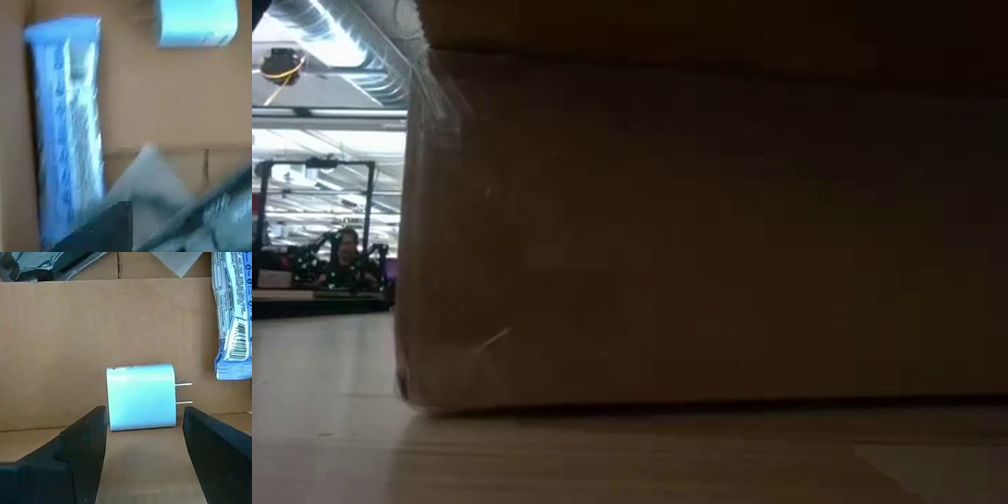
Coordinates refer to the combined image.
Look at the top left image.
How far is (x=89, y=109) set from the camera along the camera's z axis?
21.0cm

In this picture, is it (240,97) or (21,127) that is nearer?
(21,127)

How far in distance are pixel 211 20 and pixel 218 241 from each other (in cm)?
12.9

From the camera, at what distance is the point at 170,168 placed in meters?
0.230

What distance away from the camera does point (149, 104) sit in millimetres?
238

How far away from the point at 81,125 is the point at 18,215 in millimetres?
65

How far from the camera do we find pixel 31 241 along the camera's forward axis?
0.175 m

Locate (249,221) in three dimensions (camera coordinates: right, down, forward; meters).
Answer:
(0.076, 0.059, 0.221)

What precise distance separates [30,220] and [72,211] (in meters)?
0.031

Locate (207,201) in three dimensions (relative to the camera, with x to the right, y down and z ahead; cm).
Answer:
(5.0, 4.7, 22.4)

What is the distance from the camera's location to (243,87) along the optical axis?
24.4 centimetres

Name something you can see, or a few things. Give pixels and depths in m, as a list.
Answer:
- blue snack bar wrapper (67,119): 0.207 m
- pale blue wall charger (196,6): 0.213 m

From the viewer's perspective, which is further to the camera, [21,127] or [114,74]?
[114,74]

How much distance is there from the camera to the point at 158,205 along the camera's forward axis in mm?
222

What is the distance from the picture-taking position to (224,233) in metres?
0.220

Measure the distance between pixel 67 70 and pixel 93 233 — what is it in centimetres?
13.9

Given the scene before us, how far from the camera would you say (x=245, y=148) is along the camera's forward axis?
238 mm
